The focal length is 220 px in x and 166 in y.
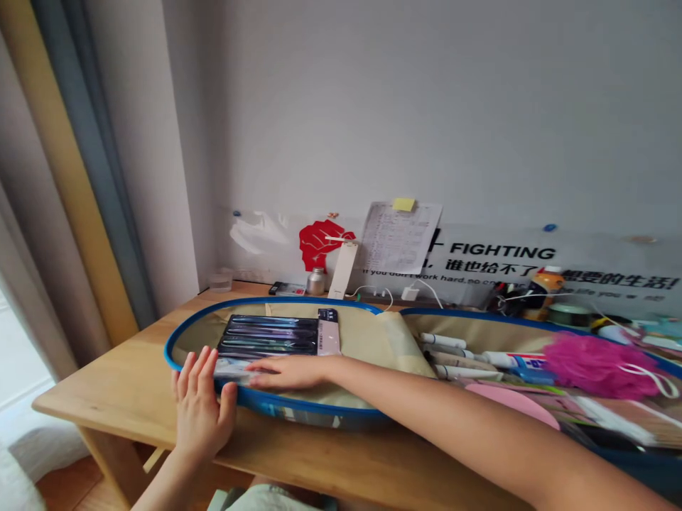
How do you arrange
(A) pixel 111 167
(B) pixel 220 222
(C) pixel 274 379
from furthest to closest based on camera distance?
(B) pixel 220 222
(A) pixel 111 167
(C) pixel 274 379

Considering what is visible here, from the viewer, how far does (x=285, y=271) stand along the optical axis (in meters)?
0.933

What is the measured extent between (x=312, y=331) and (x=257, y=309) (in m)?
0.159

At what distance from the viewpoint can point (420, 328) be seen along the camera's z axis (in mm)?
579

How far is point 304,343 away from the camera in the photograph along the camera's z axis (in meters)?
0.445

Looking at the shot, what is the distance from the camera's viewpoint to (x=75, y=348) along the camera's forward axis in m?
0.471

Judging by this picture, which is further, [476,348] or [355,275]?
[355,275]

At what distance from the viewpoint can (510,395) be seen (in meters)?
0.395

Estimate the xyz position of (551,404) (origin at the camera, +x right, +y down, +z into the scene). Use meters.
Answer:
(0.305, 0.295, 0.403)

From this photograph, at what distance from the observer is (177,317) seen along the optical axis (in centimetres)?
53.1

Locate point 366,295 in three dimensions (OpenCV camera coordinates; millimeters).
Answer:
(85, 194, 838)

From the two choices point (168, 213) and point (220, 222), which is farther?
point (220, 222)

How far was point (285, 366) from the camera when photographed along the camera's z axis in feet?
1.077

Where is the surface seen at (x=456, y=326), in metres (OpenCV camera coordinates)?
(0.262, 0.222, 0.592)

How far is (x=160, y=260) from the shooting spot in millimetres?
626

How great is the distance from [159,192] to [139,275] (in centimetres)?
36.0

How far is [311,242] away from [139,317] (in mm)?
690

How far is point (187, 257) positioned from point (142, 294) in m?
0.242

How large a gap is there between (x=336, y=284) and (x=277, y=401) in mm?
534

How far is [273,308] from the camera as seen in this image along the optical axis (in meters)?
0.532

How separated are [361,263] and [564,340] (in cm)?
49.7

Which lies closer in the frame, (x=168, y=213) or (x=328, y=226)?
(x=168, y=213)

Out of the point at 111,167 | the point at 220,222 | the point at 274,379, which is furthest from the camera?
the point at 220,222
